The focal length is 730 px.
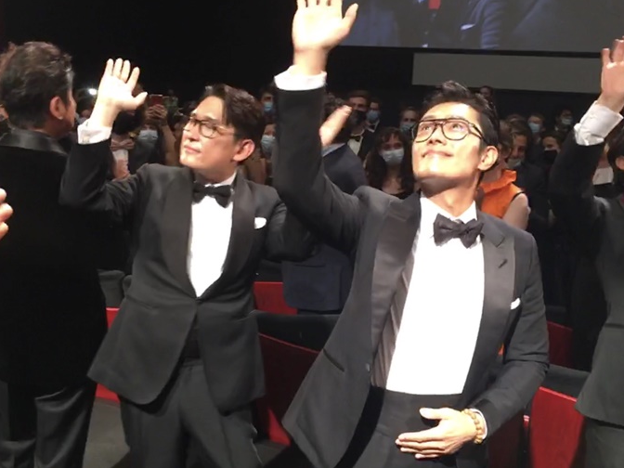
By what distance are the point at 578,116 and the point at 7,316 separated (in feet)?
20.8

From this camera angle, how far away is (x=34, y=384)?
2185 millimetres

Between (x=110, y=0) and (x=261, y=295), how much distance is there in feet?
19.8

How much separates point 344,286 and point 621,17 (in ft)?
14.4

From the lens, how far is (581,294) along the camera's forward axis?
3226 mm

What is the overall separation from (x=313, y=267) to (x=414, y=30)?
4510 millimetres

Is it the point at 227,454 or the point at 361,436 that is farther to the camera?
the point at 227,454

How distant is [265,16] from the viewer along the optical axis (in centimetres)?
896

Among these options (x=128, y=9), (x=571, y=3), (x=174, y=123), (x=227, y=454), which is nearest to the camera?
(x=227, y=454)

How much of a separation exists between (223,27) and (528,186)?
5.73 m

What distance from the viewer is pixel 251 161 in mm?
4723

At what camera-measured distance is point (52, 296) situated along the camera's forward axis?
216 centimetres

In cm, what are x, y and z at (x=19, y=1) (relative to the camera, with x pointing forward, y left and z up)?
(876, 350, 279)

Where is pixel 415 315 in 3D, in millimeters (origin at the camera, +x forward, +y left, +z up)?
(1590, -224, -176)

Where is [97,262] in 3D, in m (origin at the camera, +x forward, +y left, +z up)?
(2.20, 0.64, -0.08)

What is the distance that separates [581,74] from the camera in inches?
280

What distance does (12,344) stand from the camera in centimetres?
216

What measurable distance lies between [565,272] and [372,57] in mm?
4191

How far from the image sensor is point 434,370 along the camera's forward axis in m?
1.59

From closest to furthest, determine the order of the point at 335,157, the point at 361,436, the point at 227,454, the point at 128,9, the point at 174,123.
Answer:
the point at 361,436 < the point at 227,454 < the point at 335,157 < the point at 174,123 < the point at 128,9

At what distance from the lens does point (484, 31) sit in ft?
23.4

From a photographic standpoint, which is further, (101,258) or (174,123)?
(174,123)

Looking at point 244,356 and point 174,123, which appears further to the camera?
point 174,123
